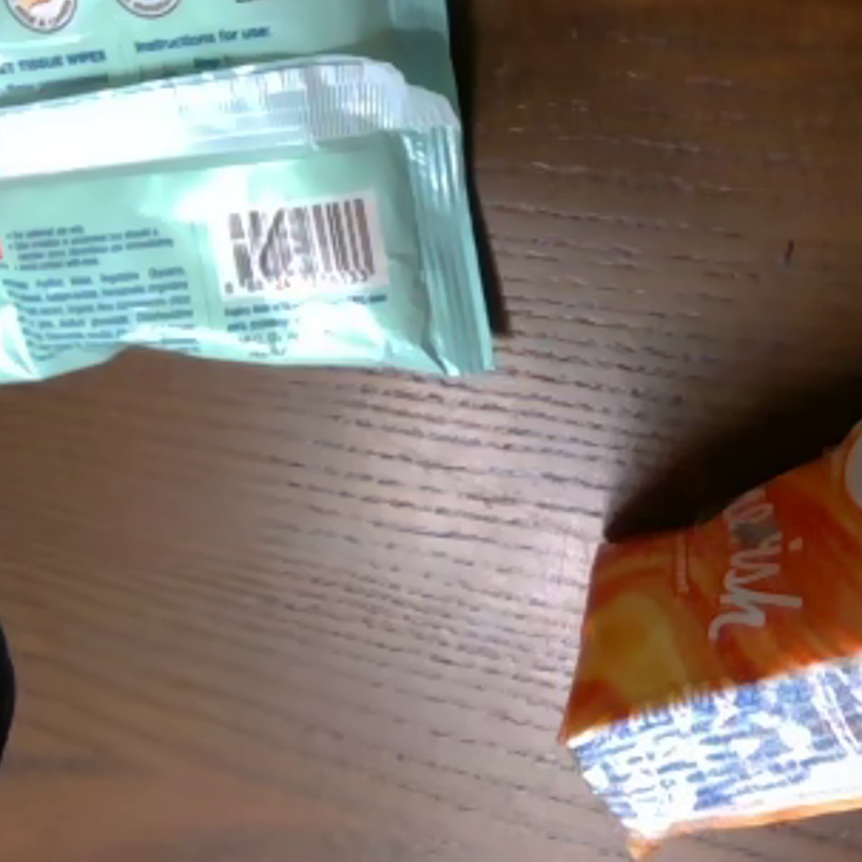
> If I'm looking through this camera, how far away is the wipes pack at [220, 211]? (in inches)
The camera is 6.0 in from the wipes pack at [220, 211].
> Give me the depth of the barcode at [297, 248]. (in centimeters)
15.3 cm from the camera.
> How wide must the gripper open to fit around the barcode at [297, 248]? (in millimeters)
Somewhere near 15 mm.
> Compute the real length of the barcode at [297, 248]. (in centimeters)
Around 2.7 cm long.
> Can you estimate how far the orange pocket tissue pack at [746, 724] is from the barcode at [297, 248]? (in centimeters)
It comes to 9.7 cm.
